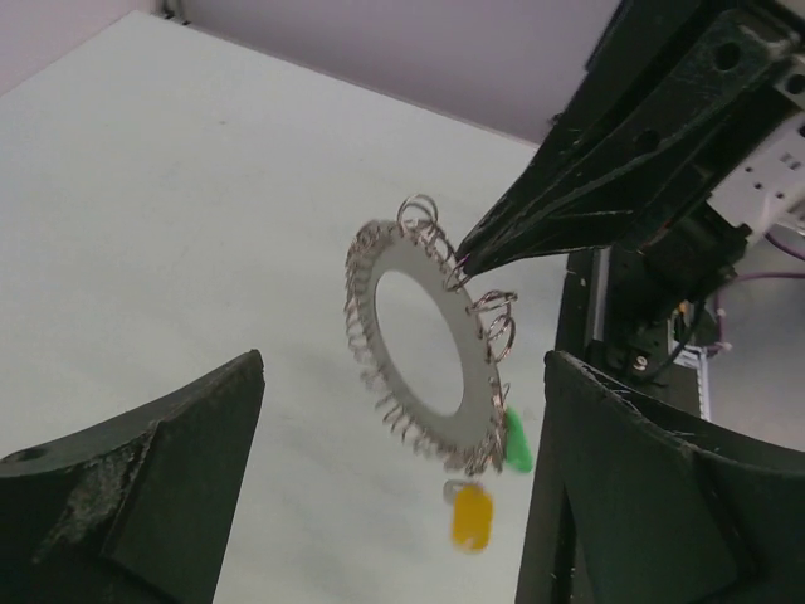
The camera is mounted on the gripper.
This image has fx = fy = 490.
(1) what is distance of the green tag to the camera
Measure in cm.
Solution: 43.4
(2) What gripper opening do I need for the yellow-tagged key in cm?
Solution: 3.2
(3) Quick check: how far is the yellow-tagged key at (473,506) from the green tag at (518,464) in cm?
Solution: 5.7
